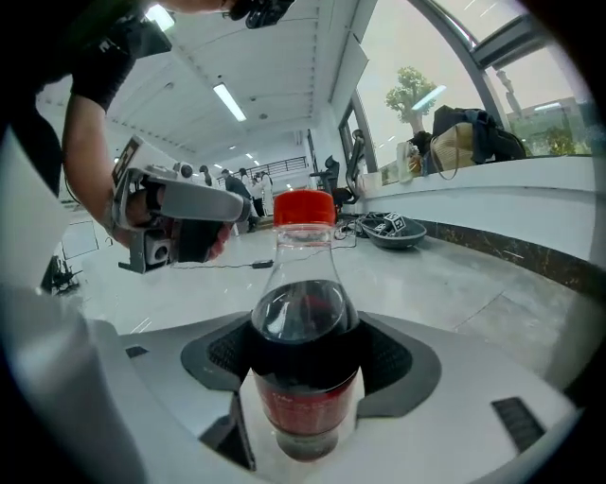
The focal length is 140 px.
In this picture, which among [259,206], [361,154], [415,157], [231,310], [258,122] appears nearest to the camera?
[231,310]

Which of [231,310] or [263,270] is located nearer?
[231,310]

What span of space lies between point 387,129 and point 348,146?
1158 millimetres

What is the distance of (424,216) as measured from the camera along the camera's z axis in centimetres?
77.0

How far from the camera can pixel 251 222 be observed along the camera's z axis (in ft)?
11.67

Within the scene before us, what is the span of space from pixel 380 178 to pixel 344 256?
55.92 inches

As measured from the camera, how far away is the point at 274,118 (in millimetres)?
2821

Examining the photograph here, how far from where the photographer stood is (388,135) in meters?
1.27

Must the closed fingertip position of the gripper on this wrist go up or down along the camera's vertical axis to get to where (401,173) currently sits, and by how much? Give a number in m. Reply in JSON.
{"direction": "up", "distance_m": 0.540}

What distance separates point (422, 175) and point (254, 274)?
3.713ft

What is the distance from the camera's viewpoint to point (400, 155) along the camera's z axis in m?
0.79

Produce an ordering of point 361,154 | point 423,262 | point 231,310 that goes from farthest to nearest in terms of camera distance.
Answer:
point 361,154, point 423,262, point 231,310

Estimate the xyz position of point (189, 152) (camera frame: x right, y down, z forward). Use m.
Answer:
(-3.355, -2.633, 3.116)

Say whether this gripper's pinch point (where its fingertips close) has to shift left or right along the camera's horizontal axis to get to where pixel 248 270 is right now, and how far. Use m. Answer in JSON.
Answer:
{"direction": "left", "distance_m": 0.309}

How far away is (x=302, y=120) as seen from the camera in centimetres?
308.7

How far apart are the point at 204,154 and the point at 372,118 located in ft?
14.97

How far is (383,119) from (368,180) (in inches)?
30.17

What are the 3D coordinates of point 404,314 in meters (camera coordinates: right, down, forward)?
(0.243, 0.175, 0.285)

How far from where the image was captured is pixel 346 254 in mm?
771

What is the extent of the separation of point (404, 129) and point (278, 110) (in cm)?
290.4

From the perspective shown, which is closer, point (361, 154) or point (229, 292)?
point (229, 292)

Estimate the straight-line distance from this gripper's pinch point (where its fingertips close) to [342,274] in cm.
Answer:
48.6

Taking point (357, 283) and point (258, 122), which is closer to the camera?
point (357, 283)

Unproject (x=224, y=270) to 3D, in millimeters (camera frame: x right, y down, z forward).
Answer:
(-502, 179, 826)

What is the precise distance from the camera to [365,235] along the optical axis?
1.02 metres

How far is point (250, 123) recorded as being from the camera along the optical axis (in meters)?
2.78

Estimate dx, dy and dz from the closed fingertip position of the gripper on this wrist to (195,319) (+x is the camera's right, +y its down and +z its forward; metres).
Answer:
(-0.364, 0.208, 0.277)
